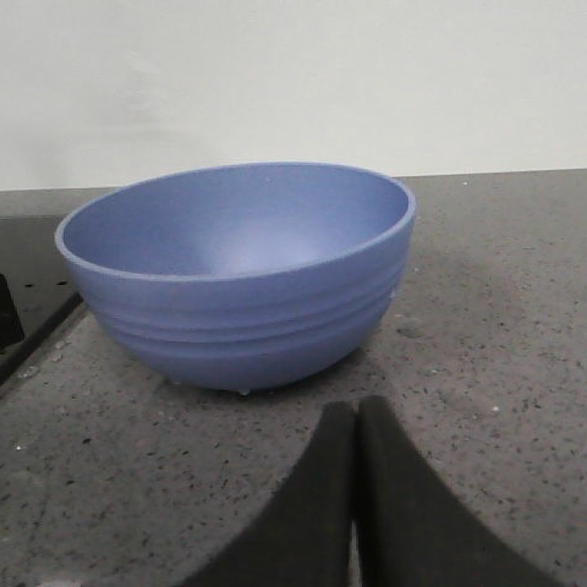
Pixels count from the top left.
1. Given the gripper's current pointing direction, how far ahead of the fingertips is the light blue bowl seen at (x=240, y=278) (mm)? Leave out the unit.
81
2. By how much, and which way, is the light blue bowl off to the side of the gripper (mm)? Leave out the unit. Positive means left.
38
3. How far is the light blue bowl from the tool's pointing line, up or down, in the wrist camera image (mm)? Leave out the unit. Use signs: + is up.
5
